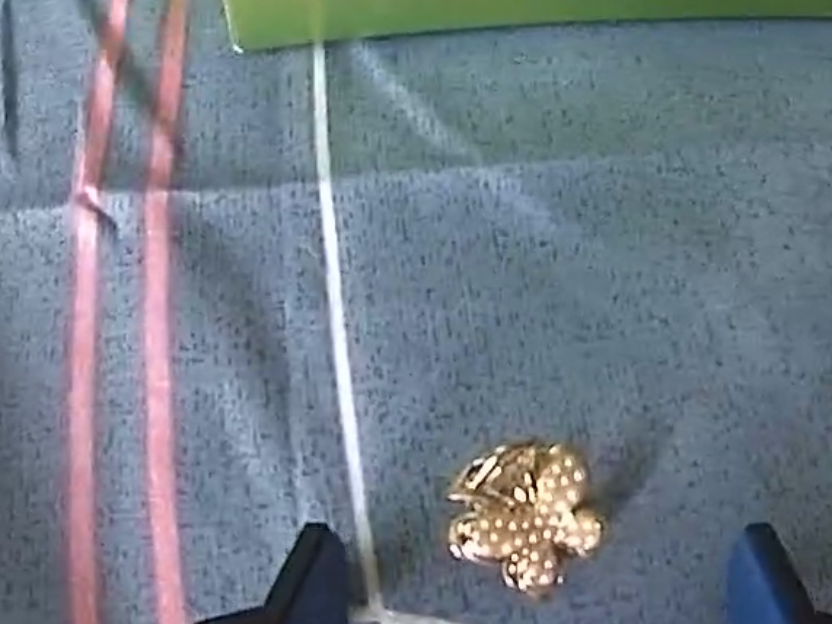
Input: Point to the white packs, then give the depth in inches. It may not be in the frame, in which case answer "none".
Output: none
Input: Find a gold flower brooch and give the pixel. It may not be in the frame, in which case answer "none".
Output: [526, 519]
